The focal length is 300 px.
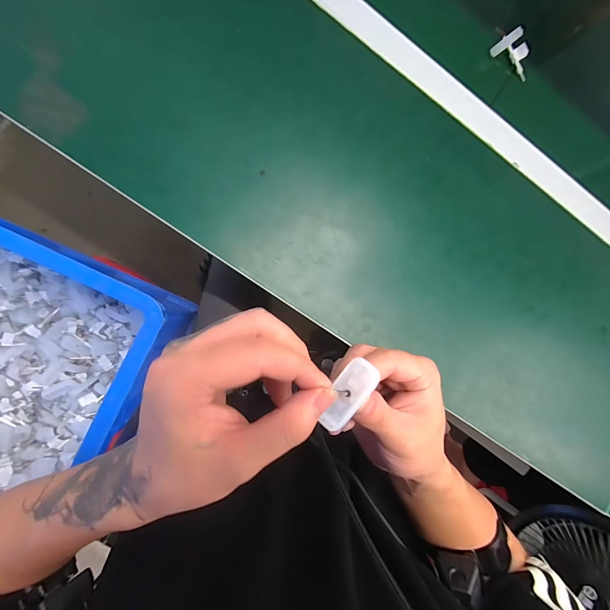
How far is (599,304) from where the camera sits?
38.1 cm

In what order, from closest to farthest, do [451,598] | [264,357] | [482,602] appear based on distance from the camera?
[264,357], [451,598], [482,602]

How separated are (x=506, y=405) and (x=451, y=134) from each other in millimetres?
335

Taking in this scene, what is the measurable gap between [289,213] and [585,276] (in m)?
0.39

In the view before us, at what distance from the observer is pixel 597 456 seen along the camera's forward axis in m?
0.38

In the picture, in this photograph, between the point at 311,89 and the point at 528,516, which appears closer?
the point at 311,89

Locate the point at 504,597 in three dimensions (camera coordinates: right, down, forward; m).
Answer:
(0.173, 0.254, 0.257)

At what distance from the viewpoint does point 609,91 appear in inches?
34.96

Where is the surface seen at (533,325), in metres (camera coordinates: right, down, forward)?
(0.285, 0.025, 0.370)

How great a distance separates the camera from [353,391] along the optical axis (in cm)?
16.6

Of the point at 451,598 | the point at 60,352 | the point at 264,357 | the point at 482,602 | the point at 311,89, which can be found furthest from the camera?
the point at 60,352

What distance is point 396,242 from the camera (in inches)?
13.67

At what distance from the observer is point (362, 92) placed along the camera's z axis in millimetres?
341

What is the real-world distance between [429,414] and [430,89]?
1.207ft

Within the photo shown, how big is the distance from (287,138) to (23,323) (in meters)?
0.47

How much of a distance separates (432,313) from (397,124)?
226 mm

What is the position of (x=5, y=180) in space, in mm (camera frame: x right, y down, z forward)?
(-917, -381, 908)

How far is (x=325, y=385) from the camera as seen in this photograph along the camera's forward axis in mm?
152

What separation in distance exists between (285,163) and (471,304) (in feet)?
0.89

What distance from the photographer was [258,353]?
5.43 inches

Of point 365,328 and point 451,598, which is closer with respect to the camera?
point 451,598

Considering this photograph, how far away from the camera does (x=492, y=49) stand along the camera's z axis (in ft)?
1.20

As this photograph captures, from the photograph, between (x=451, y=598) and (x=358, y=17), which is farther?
(x=358, y=17)
